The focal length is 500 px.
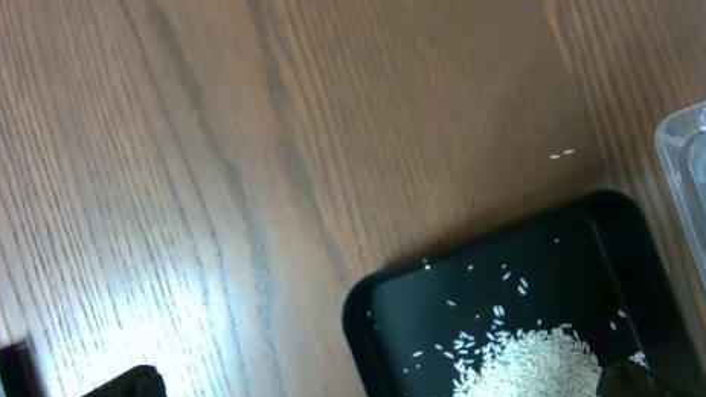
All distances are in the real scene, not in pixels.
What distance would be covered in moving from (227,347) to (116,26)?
215mm

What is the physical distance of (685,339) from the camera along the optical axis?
0.895ft

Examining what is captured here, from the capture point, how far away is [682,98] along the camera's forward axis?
333 millimetres

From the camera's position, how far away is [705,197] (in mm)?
318

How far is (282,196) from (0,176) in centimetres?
17.3

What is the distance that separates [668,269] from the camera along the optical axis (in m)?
0.317

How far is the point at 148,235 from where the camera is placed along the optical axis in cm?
31.2

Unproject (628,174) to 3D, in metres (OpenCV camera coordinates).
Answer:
(0.187, -0.016, 0.325)

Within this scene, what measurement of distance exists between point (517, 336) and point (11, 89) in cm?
35.4

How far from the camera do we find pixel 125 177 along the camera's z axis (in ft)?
1.038

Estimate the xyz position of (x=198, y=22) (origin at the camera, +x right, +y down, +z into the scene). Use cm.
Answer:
(-9.9, -11.4, 32.9)

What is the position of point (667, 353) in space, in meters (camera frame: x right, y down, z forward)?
(0.194, 0.096, 0.291)

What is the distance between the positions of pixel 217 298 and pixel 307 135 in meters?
0.117

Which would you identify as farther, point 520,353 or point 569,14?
point 569,14

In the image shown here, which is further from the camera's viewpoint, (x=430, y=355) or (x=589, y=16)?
(x=589, y=16)

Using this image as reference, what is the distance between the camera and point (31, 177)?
1.034ft

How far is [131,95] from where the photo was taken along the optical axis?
0.323 metres

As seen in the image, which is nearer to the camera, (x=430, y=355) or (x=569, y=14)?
(x=430, y=355)

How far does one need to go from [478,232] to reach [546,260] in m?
0.047

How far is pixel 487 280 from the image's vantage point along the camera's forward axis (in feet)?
1.013

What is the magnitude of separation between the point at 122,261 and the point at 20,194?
7.5cm
